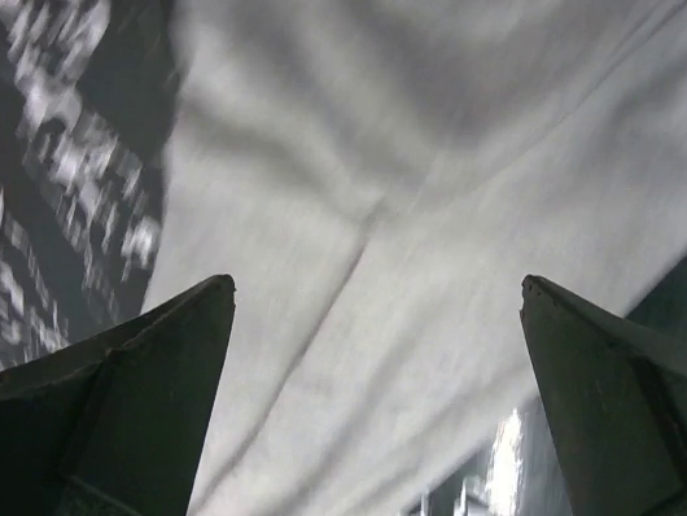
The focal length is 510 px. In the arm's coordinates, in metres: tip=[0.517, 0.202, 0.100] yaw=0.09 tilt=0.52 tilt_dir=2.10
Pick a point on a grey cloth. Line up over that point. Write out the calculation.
Grey cloth: at (447, 101)
Spot straight below the gripper: (420, 192)
Error right in the picture ~ 0.012 m
Error up in the picture ~ 0.040 m
Picture right, in the arm's axes = (cos(yaw), sin(yaw)) = (cos(0.09), sin(0.09)) = (0.996, 0.090)
Picture up, in the arm's axes = (-sin(yaw), cos(yaw)) = (-0.090, 0.996)
Move = error right * picture right + error up * picture up = 0.012 * (0.996, 0.090) + 0.040 * (-0.090, 0.996) = (0.008, 0.041) m
New position = tip + move = (0.517, 0.202) + (0.008, 0.041) = (0.525, 0.243) m
Distance to move = sqrt(0.008**2 + 0.041**2) = 0.042 m
Already lined up (within 0.02 m)? 0.042 >= 0.02, so no
